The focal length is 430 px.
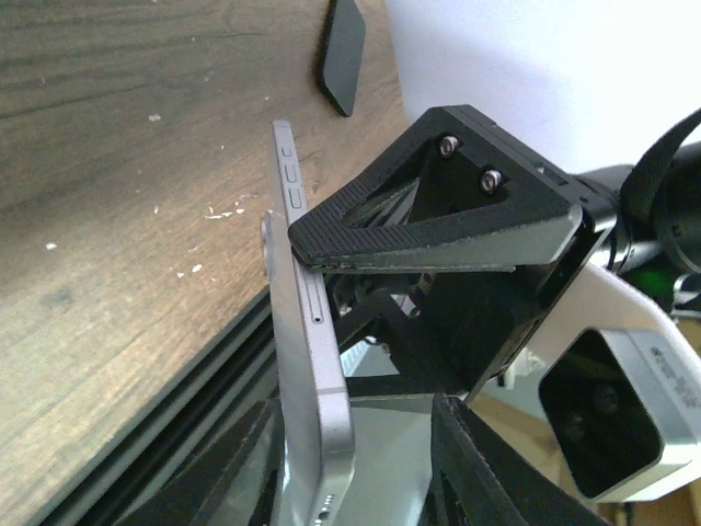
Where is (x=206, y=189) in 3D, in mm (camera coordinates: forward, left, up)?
(319, 111, 58)

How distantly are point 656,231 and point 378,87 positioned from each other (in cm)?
48.7

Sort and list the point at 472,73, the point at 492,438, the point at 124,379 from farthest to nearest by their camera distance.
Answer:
the point at 472,73, the point at 124,379, the point at 492,438

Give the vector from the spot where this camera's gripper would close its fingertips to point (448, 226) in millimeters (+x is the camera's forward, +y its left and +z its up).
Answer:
(26, -26, 46)

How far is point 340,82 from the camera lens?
486mm

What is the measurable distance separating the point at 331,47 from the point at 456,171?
15.30 inches

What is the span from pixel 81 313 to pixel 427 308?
0.19 metres

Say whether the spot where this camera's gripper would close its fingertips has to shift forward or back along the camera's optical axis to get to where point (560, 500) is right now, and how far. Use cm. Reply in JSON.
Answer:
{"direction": "back", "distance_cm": 4.1}

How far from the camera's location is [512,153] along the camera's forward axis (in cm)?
13.7

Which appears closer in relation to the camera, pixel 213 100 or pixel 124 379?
pixel 124 379

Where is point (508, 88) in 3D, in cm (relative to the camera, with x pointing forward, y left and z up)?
(65.4, -23.6, 27.4)

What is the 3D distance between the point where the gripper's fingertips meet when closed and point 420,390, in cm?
9.3

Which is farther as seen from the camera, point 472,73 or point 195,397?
point 472,73

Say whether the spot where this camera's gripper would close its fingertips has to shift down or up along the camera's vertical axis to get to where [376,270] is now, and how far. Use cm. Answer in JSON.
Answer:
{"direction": "up", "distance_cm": 3.4}

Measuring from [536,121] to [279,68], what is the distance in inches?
17.35

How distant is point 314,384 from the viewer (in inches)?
3.71

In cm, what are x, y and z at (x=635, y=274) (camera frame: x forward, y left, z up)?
(22.2, -14.7, -0.4)

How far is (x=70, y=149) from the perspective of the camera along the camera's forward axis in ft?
0.76

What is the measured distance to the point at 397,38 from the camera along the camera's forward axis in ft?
2.22

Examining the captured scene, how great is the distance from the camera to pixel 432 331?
0.675ft

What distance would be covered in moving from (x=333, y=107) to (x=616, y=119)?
0.43 metres

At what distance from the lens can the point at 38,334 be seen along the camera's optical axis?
21.8 centimetres

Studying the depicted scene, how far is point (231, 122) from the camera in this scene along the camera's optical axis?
343 millimetres

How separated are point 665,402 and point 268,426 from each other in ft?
0.34

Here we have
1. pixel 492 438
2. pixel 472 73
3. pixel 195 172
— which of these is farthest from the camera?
pixel 472 73

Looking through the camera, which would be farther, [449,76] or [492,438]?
[449,76]

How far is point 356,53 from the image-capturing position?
0.53m
